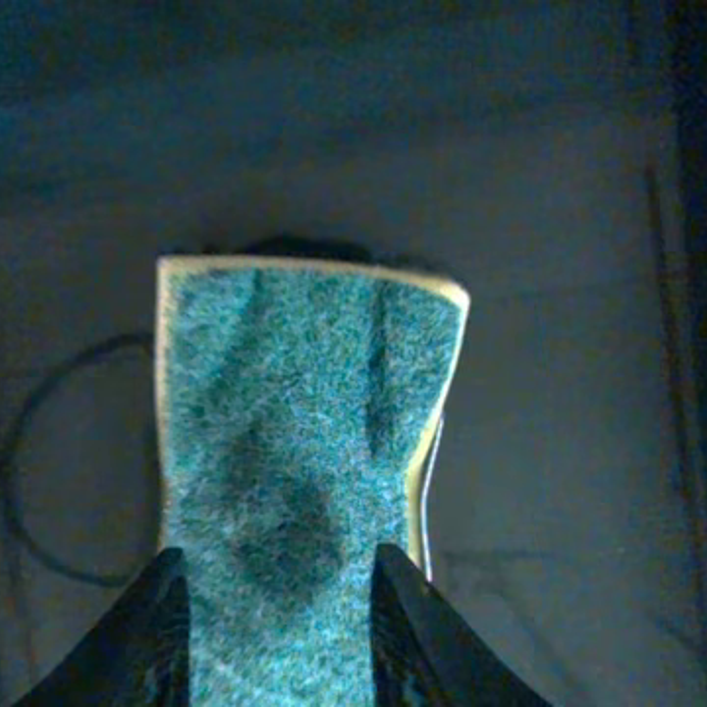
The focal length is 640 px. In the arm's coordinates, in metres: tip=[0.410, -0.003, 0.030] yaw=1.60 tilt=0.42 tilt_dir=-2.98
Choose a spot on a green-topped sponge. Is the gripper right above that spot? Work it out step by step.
Green-topped sponge: pixel (303, 411)
Going straight down, the gripper lands at: (284, 546)
Offset right in the picture ≈ 0.004 m
Offset up in the picture ≈ 0.023 m
Picture right, in the arm's axes = (cos(yaw), sin(yaw)) = (cos(1.60), sin(1.60)) = (-0.029, 1.000)
Picture up, in the arm's axes = (-sin(yaw), cos(yaw)) = (-1.000, -0.029)
Move = offset right × picture right + offset up × picture up = 0.004 × (-0.029, 1.000) + 0.023 × (-1.000, -0.029) = (-0.023, 0.003) m
Target = tip + move = (0.410, -0.003) + (-0.023, 0.003) = (0.387, 0.000) m
Distance to move = √((-0.023)² + 0.003²) = 0.023 m
Lined up (within 0.02 m)? 0.023 ≥ 0.02, so no
